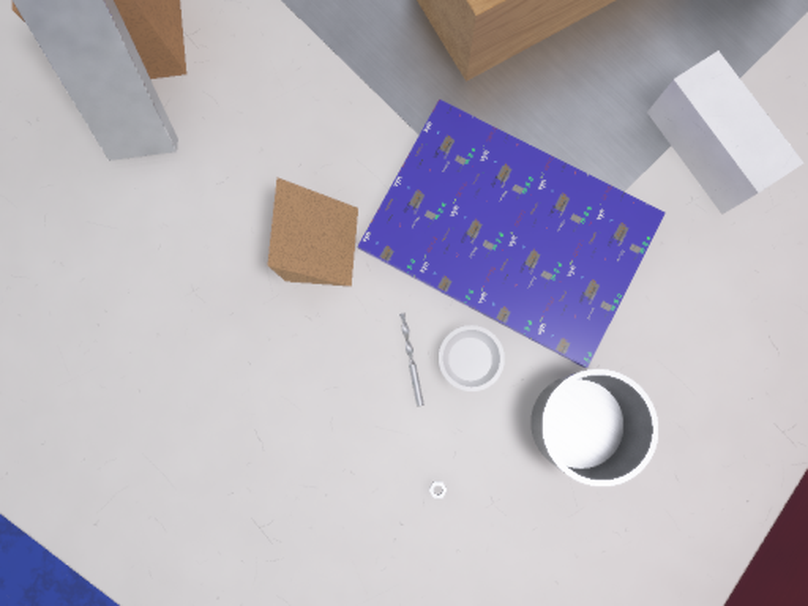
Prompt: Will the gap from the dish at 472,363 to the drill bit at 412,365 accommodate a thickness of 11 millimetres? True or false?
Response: true

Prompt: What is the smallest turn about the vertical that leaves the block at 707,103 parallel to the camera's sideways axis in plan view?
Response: 57 deg

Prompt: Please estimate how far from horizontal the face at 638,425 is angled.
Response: 88 deg

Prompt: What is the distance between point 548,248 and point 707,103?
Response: 171 millimetres

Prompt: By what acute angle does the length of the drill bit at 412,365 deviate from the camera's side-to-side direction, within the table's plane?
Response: 79 deg

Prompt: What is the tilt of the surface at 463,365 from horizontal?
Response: 0 deg

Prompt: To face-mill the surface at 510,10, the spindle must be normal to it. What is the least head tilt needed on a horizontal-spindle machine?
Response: 0 deg

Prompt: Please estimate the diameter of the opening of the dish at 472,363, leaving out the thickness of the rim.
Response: 49 millimetres

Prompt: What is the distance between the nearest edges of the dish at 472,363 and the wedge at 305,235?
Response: 96 millimetres

